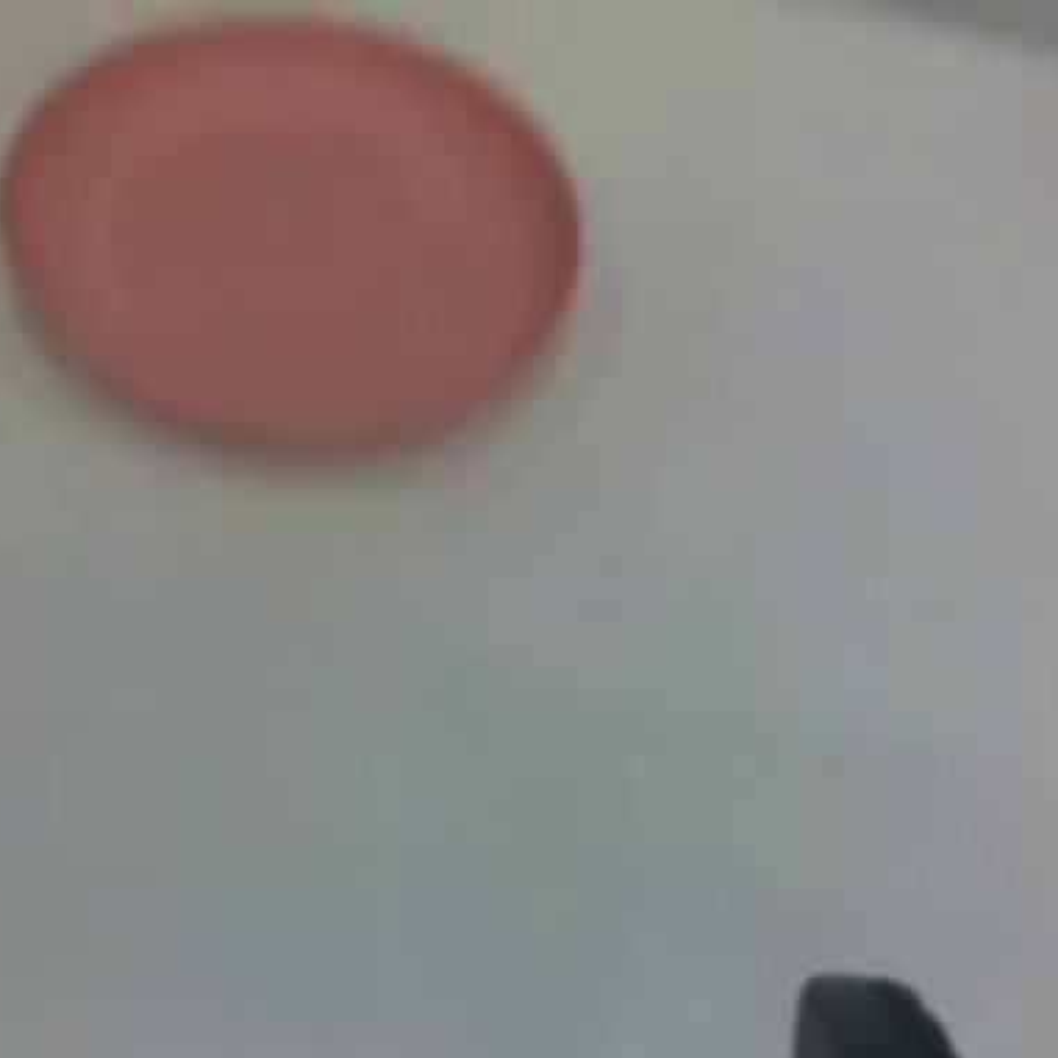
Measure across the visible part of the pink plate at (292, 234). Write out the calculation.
Real span ≈ 20.4 cm
Opposite edges: (4, 236), (578, 236)
Span in pixels = 578 - 4 = 574 px
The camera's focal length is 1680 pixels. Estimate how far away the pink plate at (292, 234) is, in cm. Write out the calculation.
Depth = focal length * real span / span in pixels = 1680 * 20.4 / 574 = 59.7 cm
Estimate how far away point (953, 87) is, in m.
0.698
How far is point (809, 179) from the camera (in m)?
0.661
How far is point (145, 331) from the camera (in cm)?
58.2
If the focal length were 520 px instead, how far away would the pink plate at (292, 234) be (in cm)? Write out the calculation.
Depth = focal length * real span / span in pixels = 520 * 20.4 / 574 = 18.5 cm
